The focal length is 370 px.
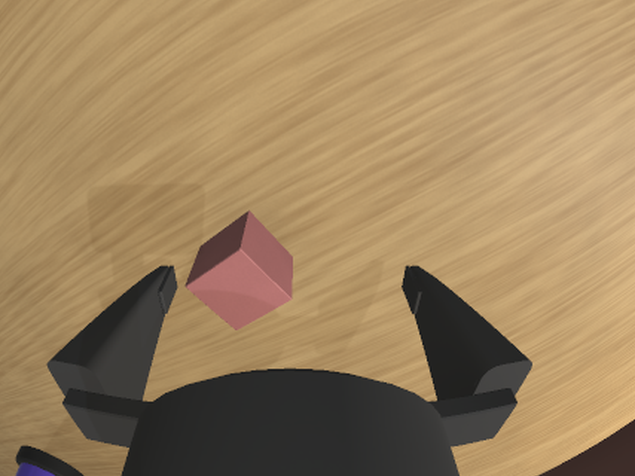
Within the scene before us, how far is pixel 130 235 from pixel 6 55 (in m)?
0.10

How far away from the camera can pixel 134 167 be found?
0.13 meters

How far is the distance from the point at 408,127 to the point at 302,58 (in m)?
0.05

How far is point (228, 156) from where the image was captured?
134mm

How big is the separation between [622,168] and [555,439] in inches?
12.40

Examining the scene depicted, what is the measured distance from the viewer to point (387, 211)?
149 mm

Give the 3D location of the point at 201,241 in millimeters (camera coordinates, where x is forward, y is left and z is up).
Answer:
(152, 49, -2)

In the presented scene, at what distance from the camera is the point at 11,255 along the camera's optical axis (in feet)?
0.50

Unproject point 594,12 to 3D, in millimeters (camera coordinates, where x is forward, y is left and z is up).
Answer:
(105, -119, 90)

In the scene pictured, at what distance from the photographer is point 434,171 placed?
141 millimetres

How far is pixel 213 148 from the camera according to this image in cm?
13.1

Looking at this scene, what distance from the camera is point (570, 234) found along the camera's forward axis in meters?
0.16

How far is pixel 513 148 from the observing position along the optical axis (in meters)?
0.14
